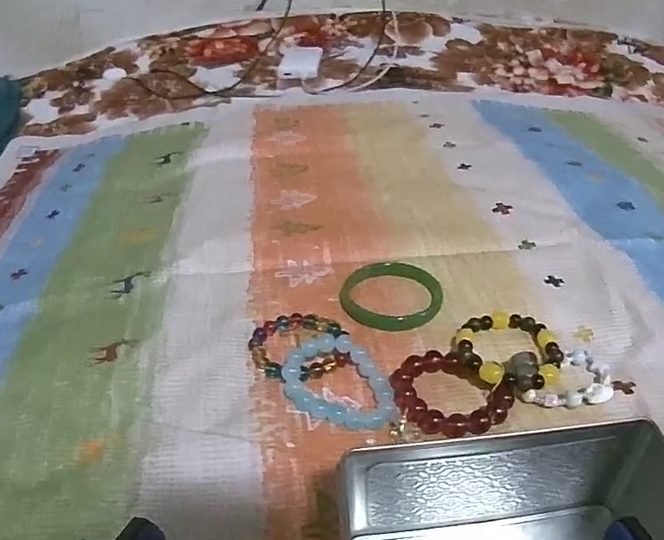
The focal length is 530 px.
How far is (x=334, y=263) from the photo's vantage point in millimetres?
428

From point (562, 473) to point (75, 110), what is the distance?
0.912 meters

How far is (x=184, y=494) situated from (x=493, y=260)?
11.79 inches

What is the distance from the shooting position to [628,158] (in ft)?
2.074

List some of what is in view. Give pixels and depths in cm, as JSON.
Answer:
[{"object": "striped cloth", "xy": [97, 411], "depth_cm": 30.7}]

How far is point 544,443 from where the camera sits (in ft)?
0.663

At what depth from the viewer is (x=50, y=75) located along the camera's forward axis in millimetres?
939

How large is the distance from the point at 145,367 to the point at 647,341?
0.355 meters

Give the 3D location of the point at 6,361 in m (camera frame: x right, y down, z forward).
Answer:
(-0.252, 0.057, 0.351)

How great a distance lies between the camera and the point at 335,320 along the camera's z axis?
1.219 ft

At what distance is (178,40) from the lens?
0.993 meters

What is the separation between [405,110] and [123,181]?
390 mm

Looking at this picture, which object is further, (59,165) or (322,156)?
(59,165)

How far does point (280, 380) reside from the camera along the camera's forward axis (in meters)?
0.323

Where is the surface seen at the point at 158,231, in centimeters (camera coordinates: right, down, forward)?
(-16.4, -4.0, 48.8)

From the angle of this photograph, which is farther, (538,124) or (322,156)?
(538,124)

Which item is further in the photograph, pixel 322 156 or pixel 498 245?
pixel 322 156

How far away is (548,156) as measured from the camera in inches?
24.21
